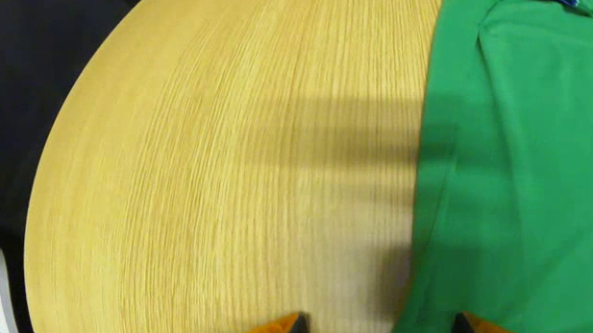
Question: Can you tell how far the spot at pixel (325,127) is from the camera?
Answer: 20.4 cm.

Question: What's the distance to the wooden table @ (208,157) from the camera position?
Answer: 22.3 cm.

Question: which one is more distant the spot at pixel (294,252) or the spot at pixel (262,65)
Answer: The spot at pixel (262,65).

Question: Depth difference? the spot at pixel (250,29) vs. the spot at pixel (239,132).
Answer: 5.9 cm.

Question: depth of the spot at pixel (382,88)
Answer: 20.5 cm.

